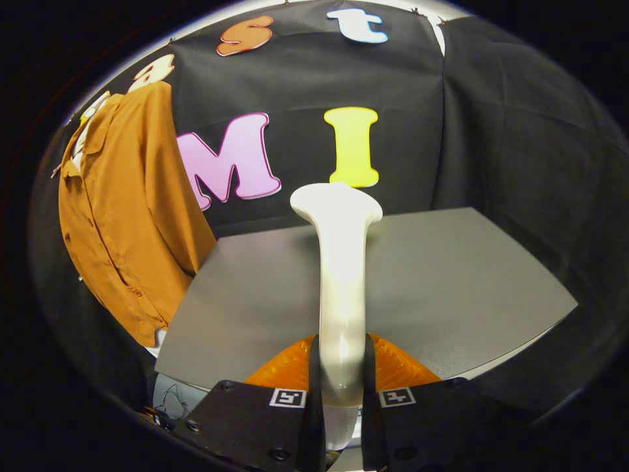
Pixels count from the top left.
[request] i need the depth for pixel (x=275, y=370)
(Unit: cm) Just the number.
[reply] 8.8
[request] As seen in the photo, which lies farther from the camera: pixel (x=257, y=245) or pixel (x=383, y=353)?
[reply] pixel (x=257, y=245)
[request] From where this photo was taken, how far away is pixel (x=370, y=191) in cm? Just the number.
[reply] 68.5
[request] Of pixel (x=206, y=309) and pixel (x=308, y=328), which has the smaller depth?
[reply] pixel (x=308, y=328)
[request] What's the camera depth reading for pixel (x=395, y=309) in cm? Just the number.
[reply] 19.4
